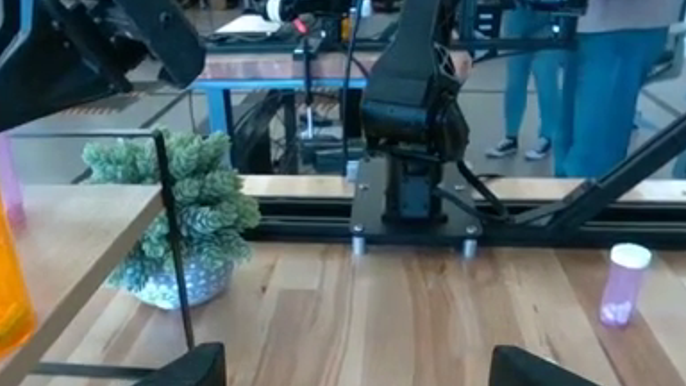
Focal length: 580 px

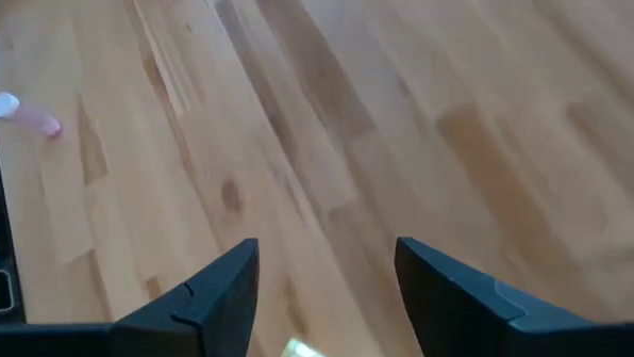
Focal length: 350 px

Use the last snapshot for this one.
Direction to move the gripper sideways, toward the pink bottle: left.
